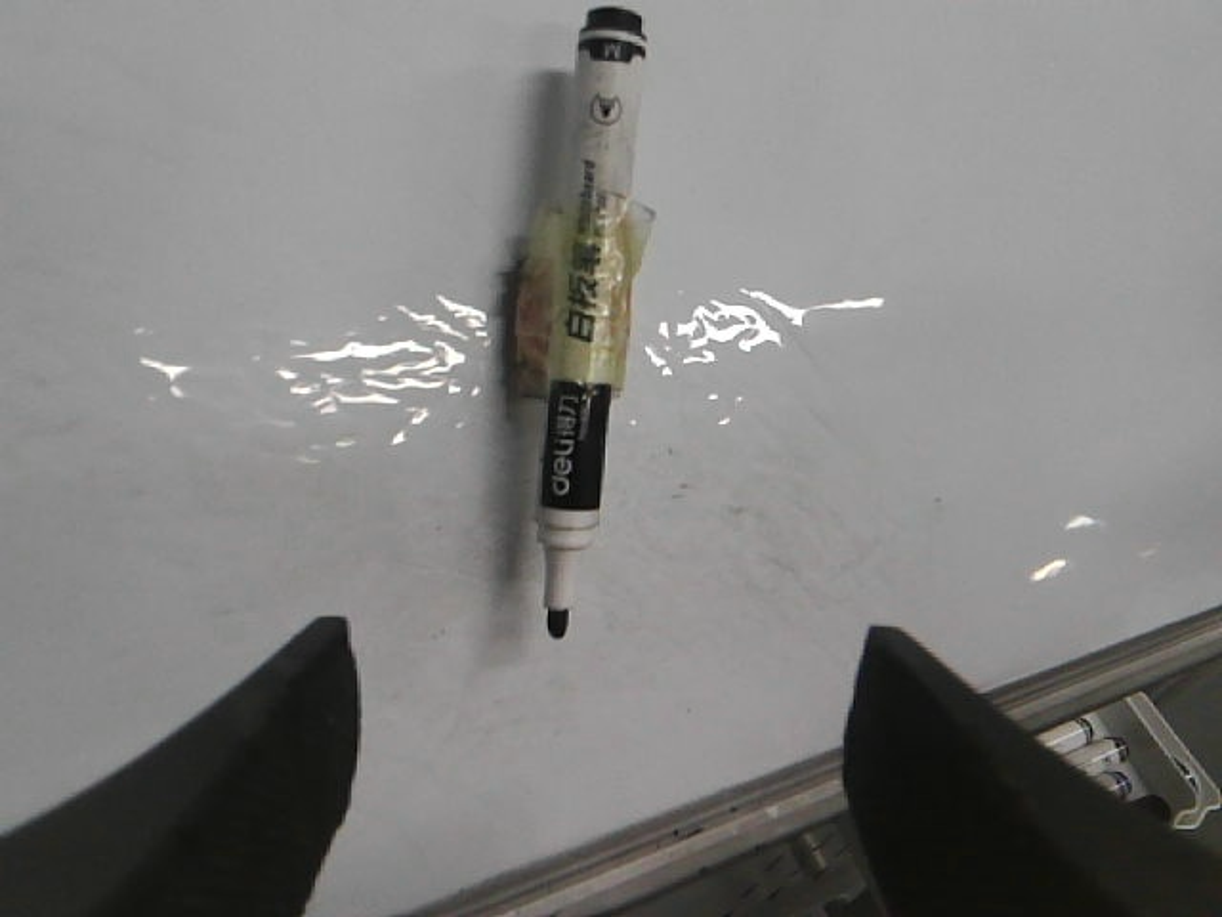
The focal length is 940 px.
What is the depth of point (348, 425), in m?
0.21
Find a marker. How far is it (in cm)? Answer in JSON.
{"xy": [587, 352], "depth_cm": 20.5}
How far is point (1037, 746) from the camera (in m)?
0.09
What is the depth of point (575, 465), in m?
0.21
